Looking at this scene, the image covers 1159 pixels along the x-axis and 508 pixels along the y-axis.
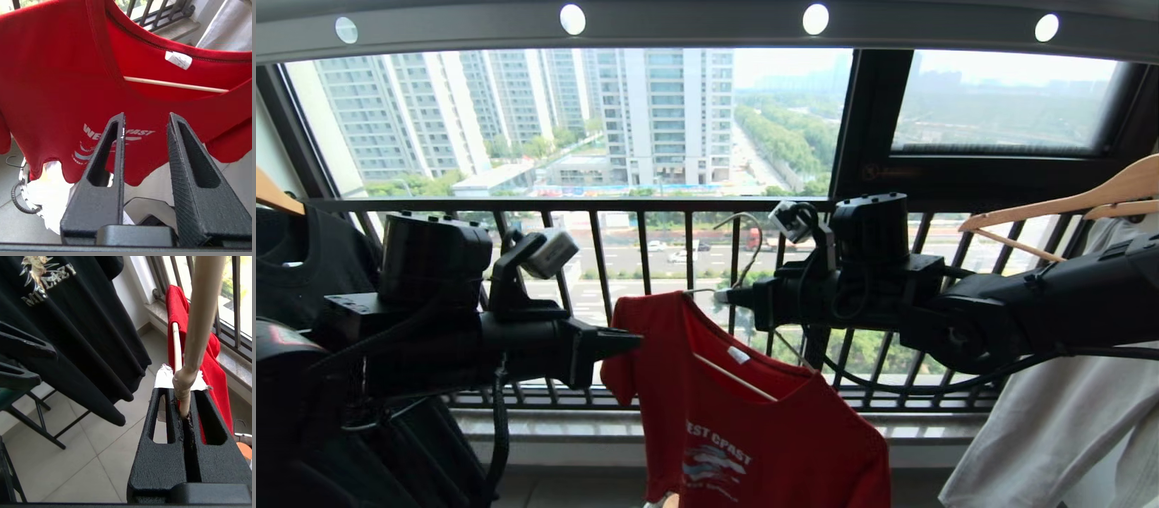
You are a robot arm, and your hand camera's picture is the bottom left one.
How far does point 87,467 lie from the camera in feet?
4.586

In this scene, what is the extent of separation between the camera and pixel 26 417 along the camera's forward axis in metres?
1.311

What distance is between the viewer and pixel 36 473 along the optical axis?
1.567m

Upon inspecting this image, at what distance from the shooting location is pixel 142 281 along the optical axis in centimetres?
146.2

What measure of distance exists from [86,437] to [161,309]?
0.972 metres

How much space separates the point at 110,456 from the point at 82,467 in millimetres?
195

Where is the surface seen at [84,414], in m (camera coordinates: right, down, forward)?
(-0.253, 0.208, 1.506)

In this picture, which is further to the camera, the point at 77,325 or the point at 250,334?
the point at 250,334

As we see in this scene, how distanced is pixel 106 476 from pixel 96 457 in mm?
140

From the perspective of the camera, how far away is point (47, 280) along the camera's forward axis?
614mm

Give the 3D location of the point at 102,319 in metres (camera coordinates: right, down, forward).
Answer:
(-0.070, -0.194, 0.735)

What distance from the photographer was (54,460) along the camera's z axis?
1.545 meters

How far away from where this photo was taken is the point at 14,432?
6.164 ft

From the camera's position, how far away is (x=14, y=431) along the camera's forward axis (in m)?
1.883

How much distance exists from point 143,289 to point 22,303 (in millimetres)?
1061

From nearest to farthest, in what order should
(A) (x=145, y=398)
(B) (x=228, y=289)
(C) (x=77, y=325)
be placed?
(C) (x=77, y=325) → (B) (x=228, y=289) → (A) (x=145, y=398)

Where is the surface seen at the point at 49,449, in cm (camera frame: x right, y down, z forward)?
(-50.6, 45.4, 161.6)

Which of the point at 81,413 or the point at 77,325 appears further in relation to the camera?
the point at 81,413

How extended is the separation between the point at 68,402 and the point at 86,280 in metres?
1.209

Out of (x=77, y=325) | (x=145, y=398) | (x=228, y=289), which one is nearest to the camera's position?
(x=77, y=325)

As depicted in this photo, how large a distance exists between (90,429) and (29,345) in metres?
1.355

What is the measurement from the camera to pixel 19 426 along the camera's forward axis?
188.5 centimetres

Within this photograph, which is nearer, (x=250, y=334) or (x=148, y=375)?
(x=250, y=334)
